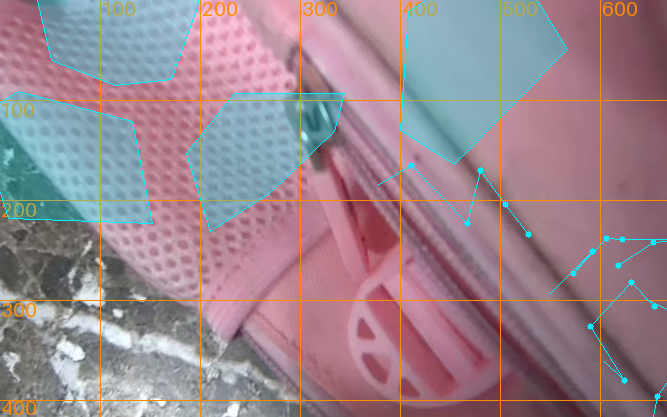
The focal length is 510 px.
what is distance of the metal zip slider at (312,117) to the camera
Roughly 9.1 centimetres
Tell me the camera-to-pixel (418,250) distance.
Roughly 9.2 centimetres
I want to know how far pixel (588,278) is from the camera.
Roughly 7.6 centimetres
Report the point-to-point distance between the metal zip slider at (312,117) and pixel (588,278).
Roughly 4.9 centimetres
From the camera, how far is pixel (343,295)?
Roughly 11.4 centimetres
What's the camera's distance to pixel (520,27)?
Roughly 7.5 centimetres
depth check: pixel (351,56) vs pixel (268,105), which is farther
Pixel (268,105)
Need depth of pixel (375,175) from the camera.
Roughly 9.0 centimetres
